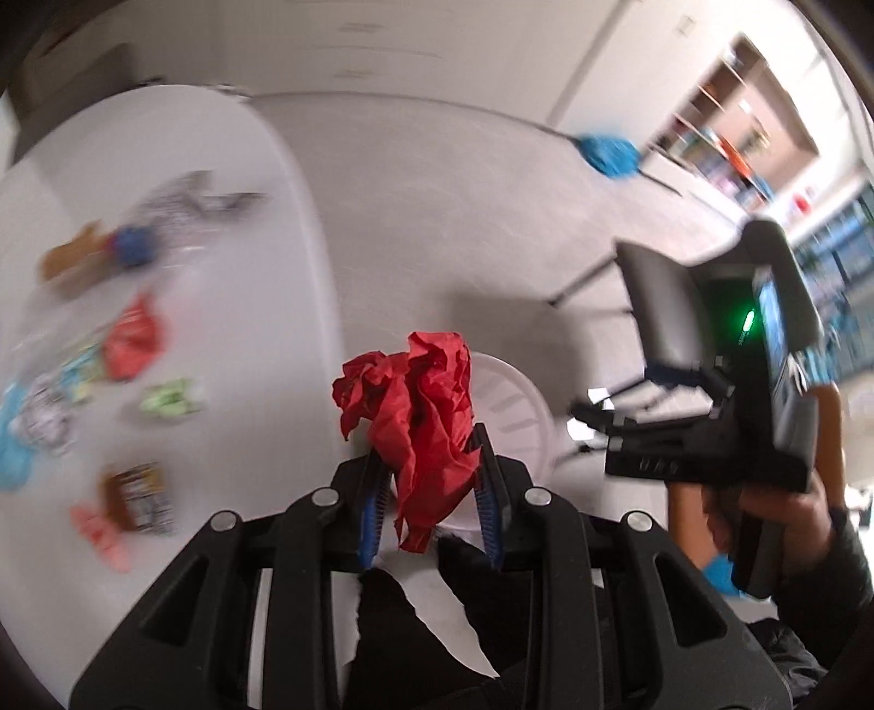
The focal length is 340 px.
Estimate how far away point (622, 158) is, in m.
1.63
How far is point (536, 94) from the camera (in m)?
1.45
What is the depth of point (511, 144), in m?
1.56
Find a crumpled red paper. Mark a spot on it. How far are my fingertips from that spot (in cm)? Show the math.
Where the fingertips would meet: at (429, 444), depth ≈ 13.1 cm
Crumpled red paper: at (418, 415), depth ≈ 10.1 cm
Ahead = object depth − fingertip depth = 10.1 − 13.1 = -3.0 cm
Right of the fingertips ≈ -0.3 cm
Down from the fingertips ≈ -1.7 cm
Total distance = √(ahead² + right² + down²) = √((-3.0)² + (-0.3)² + (-1.7)²) = 3.5 cm
